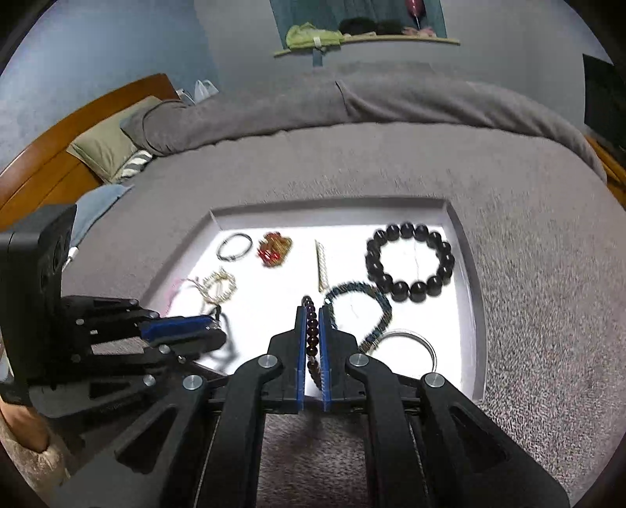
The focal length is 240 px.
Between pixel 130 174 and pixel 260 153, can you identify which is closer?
pixel 260 153

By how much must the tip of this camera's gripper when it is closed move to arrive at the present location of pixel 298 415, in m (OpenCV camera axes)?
(-0.009, 0.069, 0.005)

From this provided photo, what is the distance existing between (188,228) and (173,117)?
3.125 ft

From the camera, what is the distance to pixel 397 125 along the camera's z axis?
1.569 ft

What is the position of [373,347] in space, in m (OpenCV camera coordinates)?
(0.045, 0.064, 0.158)

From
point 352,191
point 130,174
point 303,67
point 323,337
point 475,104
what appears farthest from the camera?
point 303,67

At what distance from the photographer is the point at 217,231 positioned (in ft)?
1.04

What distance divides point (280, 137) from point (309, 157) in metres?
0.21

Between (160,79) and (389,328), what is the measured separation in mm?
2068

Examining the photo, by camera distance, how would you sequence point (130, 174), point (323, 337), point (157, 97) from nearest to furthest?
1. point (323, 337)
2. point (130, 174)
3. point (157, 97)

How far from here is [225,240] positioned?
29.7cm

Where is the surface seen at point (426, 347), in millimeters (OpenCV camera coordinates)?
(83, 65, 148)

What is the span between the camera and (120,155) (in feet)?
2.78

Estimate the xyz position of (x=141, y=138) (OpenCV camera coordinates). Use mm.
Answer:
(-823, -577, 860)

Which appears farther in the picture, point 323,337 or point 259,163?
point 259,163

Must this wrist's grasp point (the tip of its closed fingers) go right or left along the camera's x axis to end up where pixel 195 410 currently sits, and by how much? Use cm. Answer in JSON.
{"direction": "left", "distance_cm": 3.5}

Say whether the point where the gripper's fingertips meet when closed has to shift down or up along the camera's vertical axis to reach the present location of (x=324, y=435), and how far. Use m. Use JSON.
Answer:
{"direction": "down", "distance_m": 0.077}

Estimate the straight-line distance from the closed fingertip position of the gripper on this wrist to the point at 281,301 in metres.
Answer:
0.09

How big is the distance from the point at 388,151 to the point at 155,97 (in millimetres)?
1620

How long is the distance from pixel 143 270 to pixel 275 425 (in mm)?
311

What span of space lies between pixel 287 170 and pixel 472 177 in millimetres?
309

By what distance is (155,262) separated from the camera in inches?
12.59

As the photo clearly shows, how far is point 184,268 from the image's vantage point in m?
0.26

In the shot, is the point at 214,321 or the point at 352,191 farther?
the point at 352,191

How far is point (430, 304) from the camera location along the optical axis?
0.560ft

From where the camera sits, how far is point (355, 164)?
369 mm

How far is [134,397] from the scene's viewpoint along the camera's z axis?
81mm
